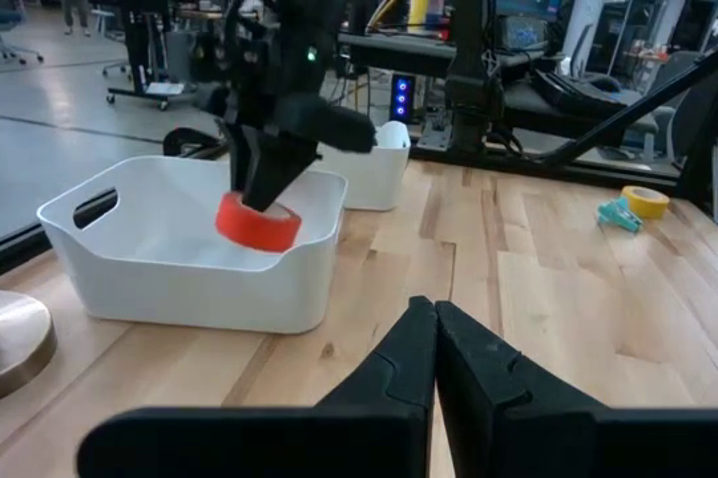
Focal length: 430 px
What forward advance puts the fingertips level with the red tape roll?
(a) 7.5 inches (b) 26.7 inches (c) 14.1 inches
(a)
Distance of the white bin at x=158, y=271 from the gripper fingertips?
(a) 9.1 inches (b) 4.2 inches
(a)
Exercise: find the lateral displacement from the fingertips to the red tape roll.
(a) left: 4.1 inches (b) right: 4.1 inches
(a)
